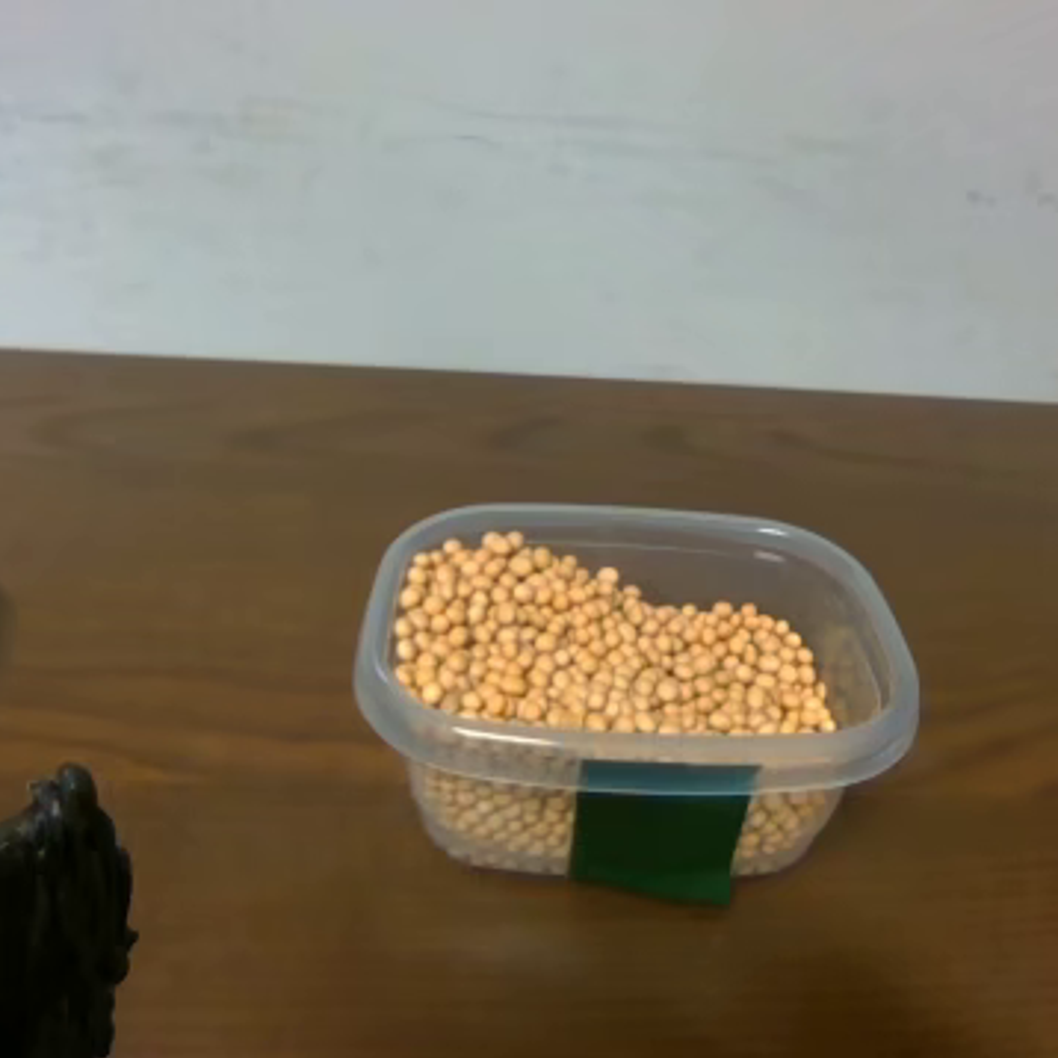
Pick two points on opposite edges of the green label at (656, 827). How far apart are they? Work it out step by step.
True span ~ 4.5 cm
Opposite edges: (577, 819), (736, 836)
Span in pixels = sqrt((736 - 577)**2 + (836 - 819)**2) = 160 px
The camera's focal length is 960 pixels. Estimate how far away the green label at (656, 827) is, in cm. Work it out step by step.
Distance from the camera = focal length * true span / span in pixels = 960 * 4.5 / 160 = 27.0 cm
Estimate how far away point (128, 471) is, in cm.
48.4
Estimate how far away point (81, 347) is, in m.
0.595
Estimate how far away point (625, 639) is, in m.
0.314
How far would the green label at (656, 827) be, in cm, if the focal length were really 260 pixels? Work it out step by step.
Distance from the camera = focal length * true span / span in pixels = 260 * 4.5 / 160 = 7.3 cm
